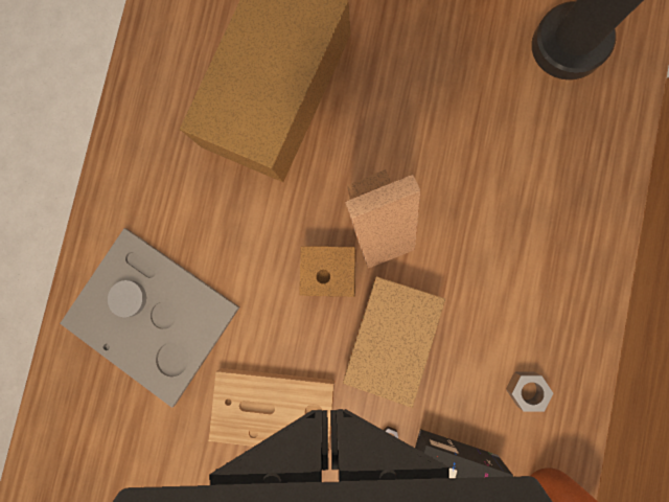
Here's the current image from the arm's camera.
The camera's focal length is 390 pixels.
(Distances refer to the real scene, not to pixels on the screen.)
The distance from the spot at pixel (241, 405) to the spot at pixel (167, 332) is 0.129 m.
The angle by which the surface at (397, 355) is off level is 0 degrees.
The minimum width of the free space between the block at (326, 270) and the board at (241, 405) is 0.099 m.
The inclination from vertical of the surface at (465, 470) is 90 degrees.
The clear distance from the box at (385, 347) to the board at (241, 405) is 0.014 m.
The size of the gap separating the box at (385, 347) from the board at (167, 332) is 0.149 m.
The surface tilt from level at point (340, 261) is 0 degrees.
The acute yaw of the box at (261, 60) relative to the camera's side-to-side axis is 66 degrees.
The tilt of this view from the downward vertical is 7 degrees.
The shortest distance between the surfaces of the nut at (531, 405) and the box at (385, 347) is 0.103 m.
